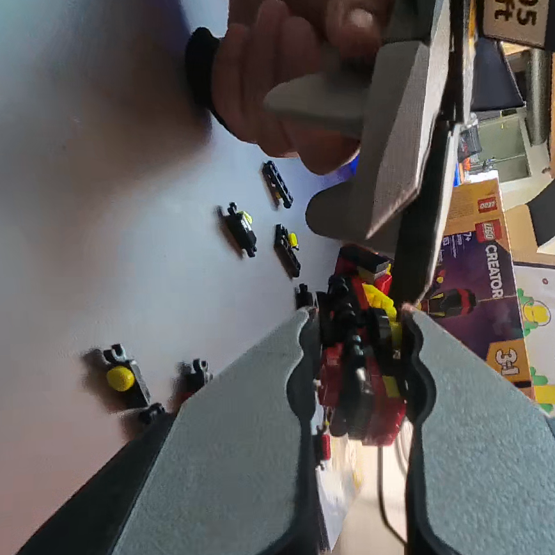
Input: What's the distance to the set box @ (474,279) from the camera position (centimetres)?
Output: The camera is 39.6 centimetres from the set box @ (474,279).
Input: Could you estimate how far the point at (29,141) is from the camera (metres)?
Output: I'd estimate 0.167 metres.
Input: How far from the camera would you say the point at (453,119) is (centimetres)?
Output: Maybe 23.1 centimetres.
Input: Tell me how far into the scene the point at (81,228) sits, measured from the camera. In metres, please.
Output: 0.177 metres.
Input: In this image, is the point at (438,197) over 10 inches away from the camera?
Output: No
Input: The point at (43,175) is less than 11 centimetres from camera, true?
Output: No
